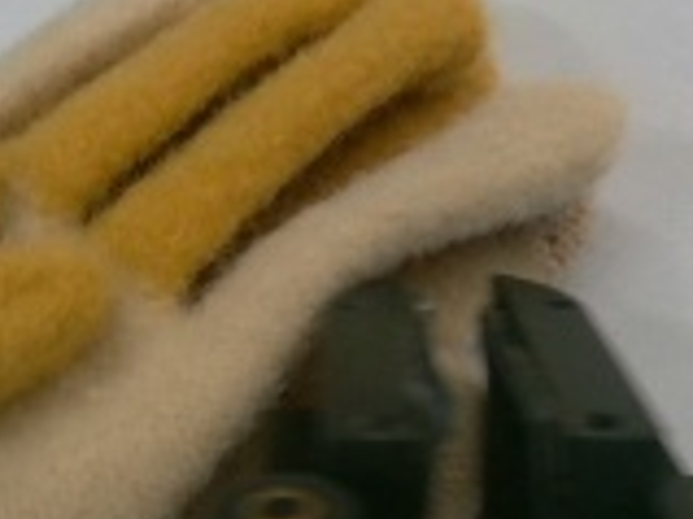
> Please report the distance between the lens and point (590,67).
0.148 m
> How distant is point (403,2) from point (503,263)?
0.032 m
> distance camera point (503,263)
0.112 m
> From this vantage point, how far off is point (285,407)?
0.092 m
